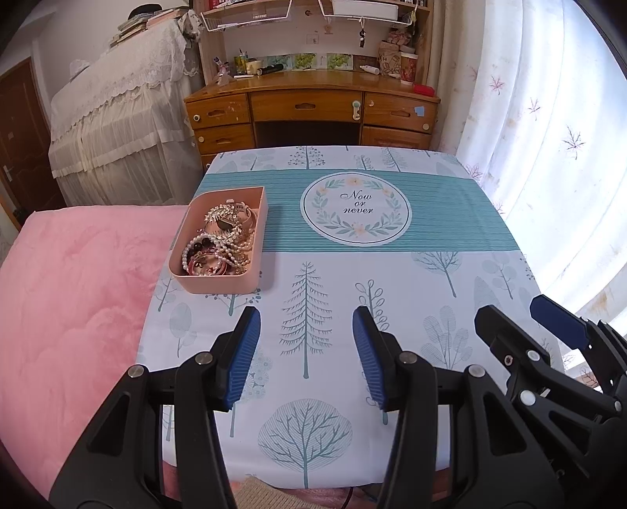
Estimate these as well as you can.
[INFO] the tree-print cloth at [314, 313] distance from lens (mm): 300
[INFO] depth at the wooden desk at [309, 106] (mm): 929
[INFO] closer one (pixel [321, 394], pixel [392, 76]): pixel [321, 394]
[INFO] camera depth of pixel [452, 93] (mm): 698
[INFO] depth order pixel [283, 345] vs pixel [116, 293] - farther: pixel [116, 293]
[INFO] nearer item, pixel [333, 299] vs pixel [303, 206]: pixel [333, 299]
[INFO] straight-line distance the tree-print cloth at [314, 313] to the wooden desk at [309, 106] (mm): 941
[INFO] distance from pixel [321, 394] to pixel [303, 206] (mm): 311
